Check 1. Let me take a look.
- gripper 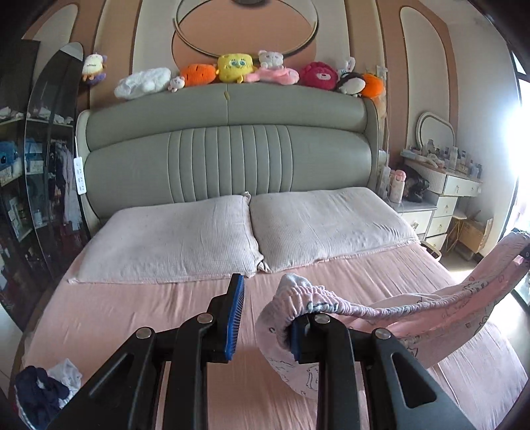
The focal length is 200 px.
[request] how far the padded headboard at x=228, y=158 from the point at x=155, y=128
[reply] about 37.4 centimeters
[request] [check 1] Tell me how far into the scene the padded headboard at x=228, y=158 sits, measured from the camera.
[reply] about 80.6 centimeters
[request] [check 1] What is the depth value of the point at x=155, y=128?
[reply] about 74.5 centimeters
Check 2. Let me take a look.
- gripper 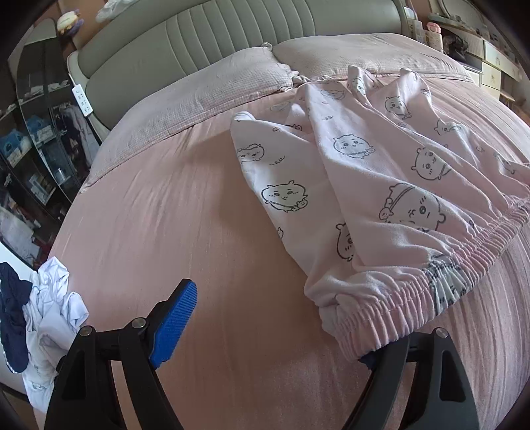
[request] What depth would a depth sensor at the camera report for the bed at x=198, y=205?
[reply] about 22.2 centimeters
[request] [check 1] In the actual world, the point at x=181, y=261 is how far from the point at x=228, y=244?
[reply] about 15.4 centimeters
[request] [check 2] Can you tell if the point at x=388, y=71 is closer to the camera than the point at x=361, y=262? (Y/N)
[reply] N
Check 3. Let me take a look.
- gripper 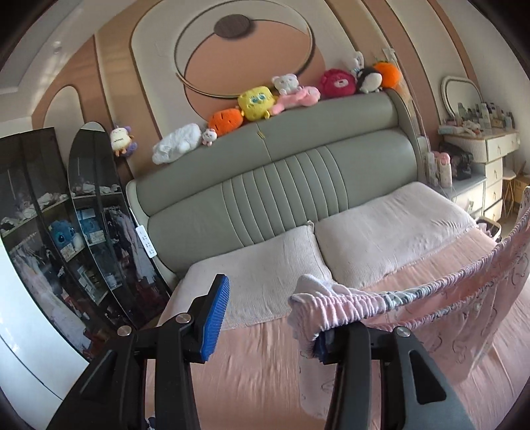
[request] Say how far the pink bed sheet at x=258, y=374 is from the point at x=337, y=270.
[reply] about 42.5 centimeters
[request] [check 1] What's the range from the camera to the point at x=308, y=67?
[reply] about 79.2 centimeters
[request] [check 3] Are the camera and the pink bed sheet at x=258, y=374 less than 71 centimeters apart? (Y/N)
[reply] Y
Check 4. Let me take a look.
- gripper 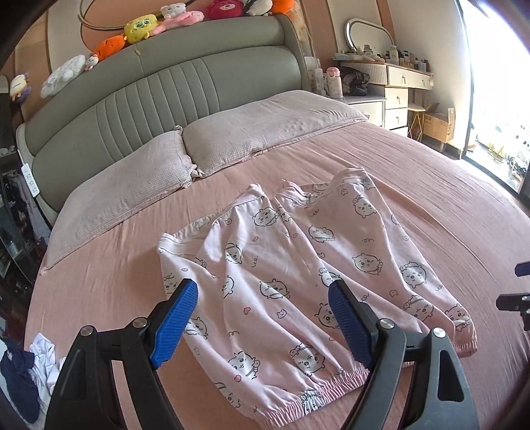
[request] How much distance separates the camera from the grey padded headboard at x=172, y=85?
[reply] about 64.7 centimeters
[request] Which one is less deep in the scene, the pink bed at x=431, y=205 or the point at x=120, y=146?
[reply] the pink bed at x=431, y=205
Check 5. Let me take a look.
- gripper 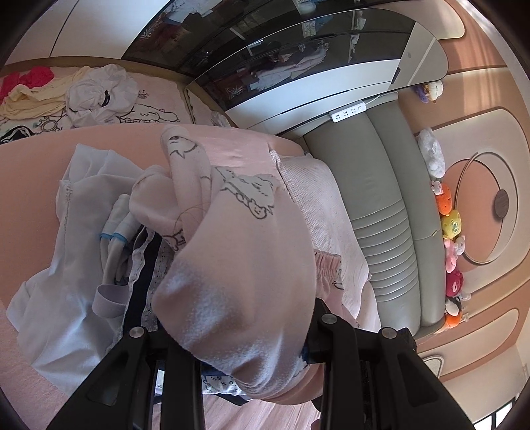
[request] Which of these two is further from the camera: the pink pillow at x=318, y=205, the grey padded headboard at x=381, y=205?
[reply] the grey padded headboard
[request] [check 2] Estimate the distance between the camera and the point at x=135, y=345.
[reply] about 5.7 centimeters
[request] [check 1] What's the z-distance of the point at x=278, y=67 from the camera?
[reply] about 75.5 centimeters
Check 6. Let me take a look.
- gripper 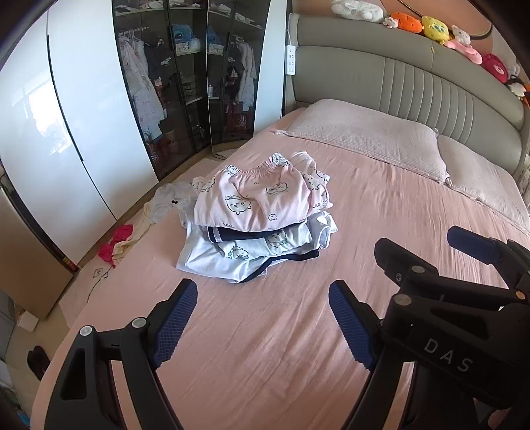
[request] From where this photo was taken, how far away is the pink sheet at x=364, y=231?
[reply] about 40.0 centimeters
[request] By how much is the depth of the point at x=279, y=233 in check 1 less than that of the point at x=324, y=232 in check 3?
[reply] 15.6 centimeters
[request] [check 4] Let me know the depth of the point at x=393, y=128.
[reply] about 109.8 centimeters
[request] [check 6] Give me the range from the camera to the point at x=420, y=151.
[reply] about 54.6 centimeters
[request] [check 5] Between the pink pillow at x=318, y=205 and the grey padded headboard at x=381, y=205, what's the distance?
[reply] about 44.6 centimeters
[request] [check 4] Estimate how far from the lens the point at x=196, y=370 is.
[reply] about 19.9 centimeters
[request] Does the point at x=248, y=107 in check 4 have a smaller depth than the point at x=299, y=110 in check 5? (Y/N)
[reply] Y
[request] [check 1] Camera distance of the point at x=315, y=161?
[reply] about 88.6 centimeters
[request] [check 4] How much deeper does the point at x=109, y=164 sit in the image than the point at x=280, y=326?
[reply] about 47.9 centimeters
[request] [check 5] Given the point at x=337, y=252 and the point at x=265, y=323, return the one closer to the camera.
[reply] the point at x=265, y=323
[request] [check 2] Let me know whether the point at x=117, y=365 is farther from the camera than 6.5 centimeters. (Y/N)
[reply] Y
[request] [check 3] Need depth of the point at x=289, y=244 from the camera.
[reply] about 82.9 centimeters
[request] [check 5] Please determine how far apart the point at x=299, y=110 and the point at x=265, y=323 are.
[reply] about 206.0 centimeters
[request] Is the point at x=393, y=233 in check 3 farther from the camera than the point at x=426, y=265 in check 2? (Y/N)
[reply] Y
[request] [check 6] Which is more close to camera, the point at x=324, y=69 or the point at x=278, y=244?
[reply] the point at x=278, y=244
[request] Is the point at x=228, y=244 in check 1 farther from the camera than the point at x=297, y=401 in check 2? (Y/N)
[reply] Y
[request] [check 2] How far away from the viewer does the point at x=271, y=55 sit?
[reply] about 49.0 centimeters
